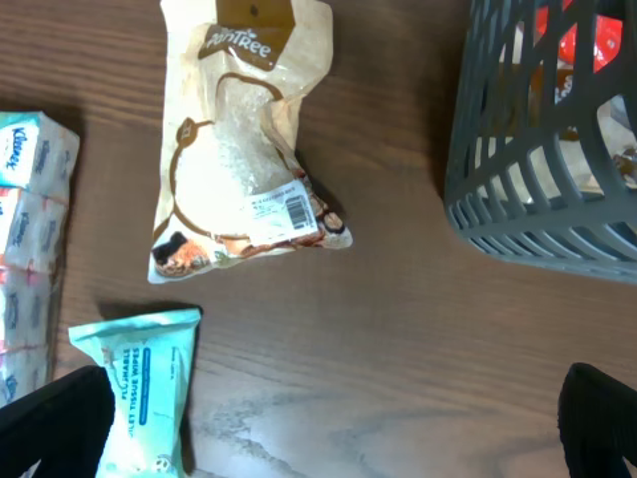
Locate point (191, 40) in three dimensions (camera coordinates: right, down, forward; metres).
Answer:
(-0.101, -0.157, 0.340)

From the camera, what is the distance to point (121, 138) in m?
0.346

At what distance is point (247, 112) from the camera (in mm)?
324

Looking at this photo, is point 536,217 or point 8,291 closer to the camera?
point 536,217

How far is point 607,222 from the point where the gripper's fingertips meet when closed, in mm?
109

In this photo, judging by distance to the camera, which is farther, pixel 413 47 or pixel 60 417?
pixel 413 47

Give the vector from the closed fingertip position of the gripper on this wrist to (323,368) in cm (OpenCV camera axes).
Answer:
(0.5, 6.7, 24.0)

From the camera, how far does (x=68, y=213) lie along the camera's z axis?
1.104 ft

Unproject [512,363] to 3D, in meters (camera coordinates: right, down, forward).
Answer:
(0.155, 0.099, 0.343)

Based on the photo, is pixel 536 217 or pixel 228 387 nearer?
pixel 536 217

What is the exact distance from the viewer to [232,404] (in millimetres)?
329

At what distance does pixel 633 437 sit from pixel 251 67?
30.9cm

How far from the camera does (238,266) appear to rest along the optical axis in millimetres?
340

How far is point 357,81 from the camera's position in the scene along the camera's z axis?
36.1 cm

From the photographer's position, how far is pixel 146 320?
1.026ft

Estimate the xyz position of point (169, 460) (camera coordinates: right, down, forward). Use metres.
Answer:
(-0.100, 0.149, 0.287)

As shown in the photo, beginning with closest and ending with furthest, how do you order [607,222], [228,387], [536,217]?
[607,222] → [536,217] → [228,387]

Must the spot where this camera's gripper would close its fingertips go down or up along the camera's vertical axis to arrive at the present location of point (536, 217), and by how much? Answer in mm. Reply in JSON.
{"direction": "up", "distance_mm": 43}

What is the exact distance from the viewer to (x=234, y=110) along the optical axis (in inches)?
12.71

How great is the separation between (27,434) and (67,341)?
0.299 m

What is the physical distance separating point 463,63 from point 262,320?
26.1 cm

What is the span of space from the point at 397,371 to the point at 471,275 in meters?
0.097

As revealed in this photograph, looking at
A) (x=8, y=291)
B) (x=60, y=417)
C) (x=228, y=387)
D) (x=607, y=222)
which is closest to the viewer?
(x=60, y=417)

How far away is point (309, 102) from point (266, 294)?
0.160 metres

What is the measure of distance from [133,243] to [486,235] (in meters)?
0.258

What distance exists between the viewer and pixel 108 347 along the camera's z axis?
0.289 m

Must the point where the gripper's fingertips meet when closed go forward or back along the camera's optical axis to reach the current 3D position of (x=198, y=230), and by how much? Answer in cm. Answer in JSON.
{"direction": "forward", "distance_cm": 22.6}
